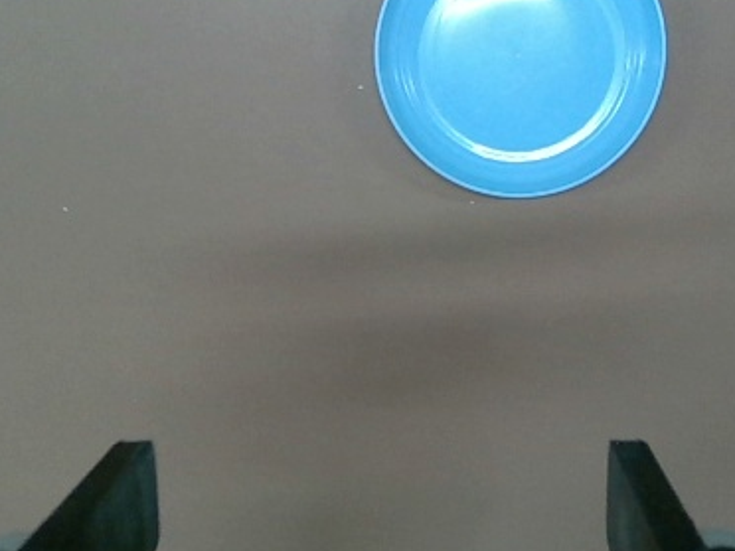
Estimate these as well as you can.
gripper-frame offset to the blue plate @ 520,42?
right by 71 mm; up by 117 mm; forward by 383 mm
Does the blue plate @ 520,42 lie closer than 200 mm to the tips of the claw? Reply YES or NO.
NO
